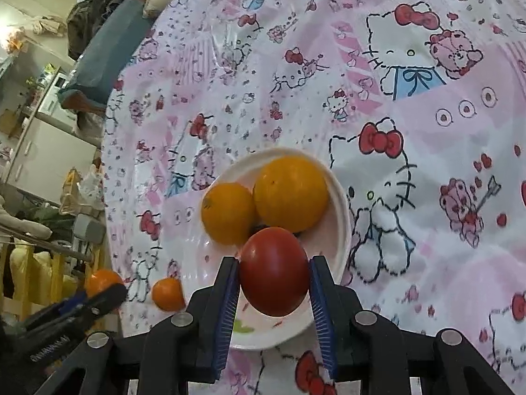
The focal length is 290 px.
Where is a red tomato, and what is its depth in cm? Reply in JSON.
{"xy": [273, 262], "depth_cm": 11.6}
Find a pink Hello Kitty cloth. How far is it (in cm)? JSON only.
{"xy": [457, 45], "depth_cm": 20.0}
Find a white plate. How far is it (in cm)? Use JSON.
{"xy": [258, 331], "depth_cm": 23.3}
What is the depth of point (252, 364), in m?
0.241
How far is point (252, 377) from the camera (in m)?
0.235
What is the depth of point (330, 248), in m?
0.228
